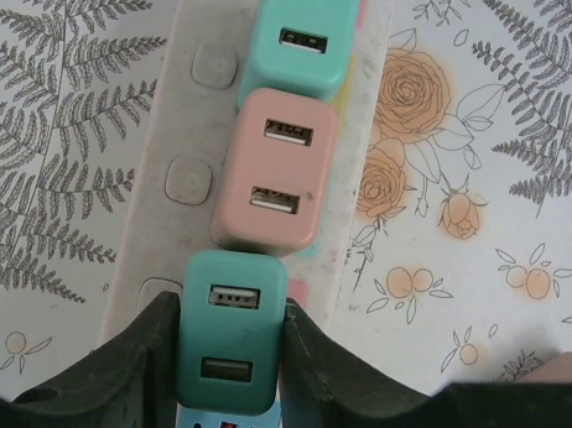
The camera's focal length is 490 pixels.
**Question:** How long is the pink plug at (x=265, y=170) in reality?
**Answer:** 1.6in

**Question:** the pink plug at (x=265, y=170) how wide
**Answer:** 1.0in

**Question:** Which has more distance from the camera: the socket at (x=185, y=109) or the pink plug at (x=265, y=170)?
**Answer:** The socket

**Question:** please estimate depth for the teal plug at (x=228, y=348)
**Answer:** 4.7in

